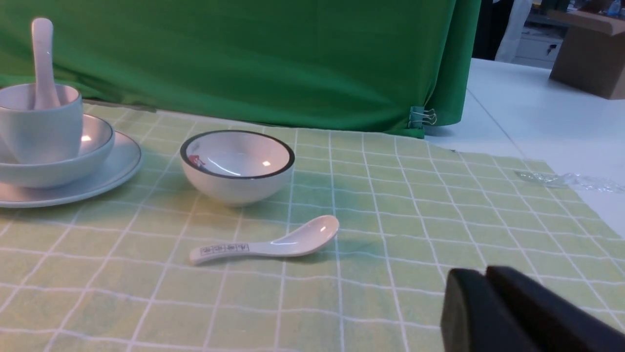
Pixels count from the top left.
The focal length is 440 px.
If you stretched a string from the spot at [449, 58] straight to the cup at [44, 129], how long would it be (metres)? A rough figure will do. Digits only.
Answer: 0.50
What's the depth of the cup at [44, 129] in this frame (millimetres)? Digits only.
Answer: 392
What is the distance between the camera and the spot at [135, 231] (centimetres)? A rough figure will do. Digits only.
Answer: 37
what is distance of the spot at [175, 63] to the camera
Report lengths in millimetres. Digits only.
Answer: 620
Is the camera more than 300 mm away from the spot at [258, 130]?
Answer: yep
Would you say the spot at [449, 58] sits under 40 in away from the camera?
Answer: yep
